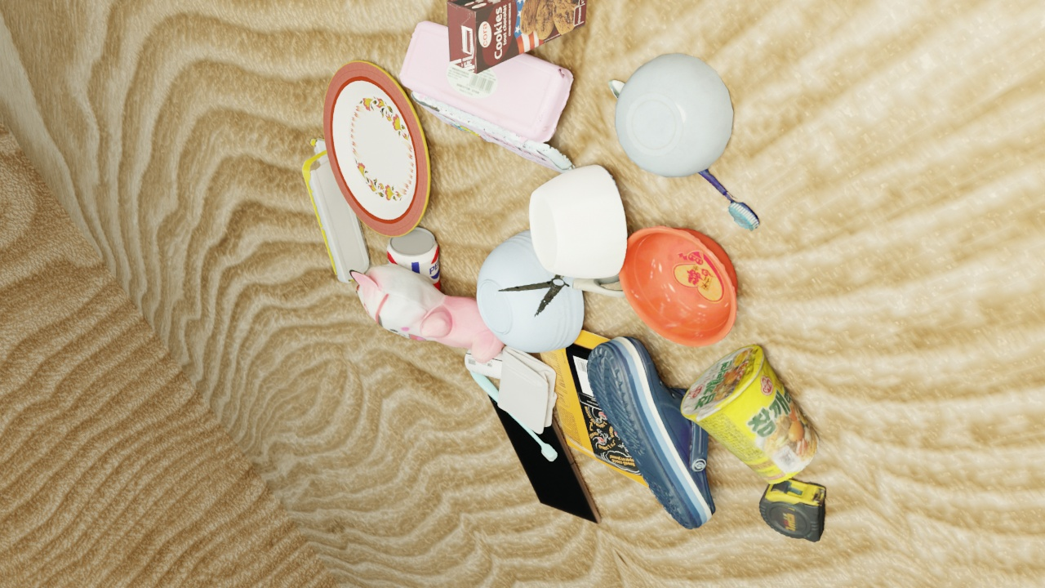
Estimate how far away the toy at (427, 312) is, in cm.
97.5
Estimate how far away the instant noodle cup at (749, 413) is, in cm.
72.4
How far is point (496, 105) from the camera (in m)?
0.732
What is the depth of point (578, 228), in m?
0.713
